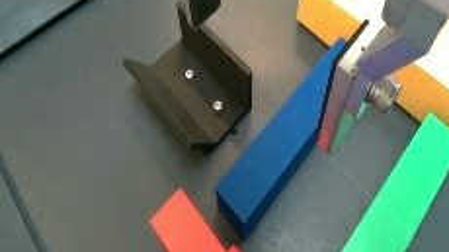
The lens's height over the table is 286 mm.
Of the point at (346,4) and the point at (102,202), the point at (346,4) is higher.
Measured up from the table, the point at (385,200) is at 36 mm.
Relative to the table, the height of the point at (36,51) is 0 mm.
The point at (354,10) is 54 mm above the table.
